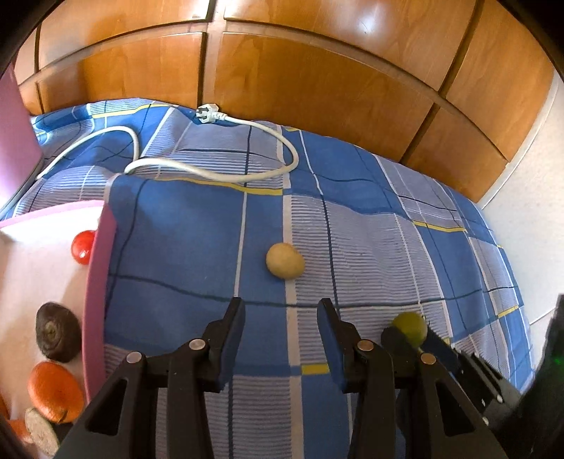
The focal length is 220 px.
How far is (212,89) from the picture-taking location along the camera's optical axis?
0.813 feet

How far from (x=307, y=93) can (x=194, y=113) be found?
17.1 cm

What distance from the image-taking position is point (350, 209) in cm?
21.7

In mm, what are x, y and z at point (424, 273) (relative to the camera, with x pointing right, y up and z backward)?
(152, -29, -191)

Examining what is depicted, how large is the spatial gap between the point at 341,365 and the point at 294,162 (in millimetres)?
216

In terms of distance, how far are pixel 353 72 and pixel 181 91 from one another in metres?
0.26

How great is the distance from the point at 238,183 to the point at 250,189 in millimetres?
13

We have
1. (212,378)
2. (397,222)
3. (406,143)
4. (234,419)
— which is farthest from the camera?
(406,143)

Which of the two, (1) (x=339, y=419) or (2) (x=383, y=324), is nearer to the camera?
(1) (x=339, y=419)

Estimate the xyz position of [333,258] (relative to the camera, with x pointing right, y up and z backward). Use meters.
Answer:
(0.046, -0.011, -0.179)

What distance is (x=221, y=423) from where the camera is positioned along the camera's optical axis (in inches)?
3.62

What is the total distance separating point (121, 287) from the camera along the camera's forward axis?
0.12 metres

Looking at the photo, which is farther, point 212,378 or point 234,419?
point 234,419

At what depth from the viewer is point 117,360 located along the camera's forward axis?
0.307ft

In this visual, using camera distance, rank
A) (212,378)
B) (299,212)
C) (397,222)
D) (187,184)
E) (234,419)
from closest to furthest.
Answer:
(212,378) → (234,419) → (187,184) → (299,212) → (397,222)

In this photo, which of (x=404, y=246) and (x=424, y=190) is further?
(x=424, y=190)

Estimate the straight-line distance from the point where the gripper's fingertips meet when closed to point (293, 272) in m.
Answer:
0.03

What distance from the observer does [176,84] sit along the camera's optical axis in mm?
228

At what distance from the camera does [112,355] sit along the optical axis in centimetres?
9.4

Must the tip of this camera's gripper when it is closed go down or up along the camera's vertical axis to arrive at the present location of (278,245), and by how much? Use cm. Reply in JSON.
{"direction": "up", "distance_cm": 3.5}

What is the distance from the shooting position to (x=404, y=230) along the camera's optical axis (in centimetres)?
21.5

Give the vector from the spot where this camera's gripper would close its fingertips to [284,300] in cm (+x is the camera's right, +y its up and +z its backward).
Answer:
(0.4, -0.4, -2.0)

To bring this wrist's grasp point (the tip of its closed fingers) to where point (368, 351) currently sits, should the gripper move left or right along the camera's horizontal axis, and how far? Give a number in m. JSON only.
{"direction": "right", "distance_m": 0.034}

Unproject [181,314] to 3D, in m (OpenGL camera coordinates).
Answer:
(-0.064, -0.044, -0.126)

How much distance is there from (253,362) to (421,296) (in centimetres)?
16.6

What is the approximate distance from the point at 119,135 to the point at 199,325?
0.28 m

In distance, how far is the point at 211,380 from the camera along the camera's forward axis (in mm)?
62
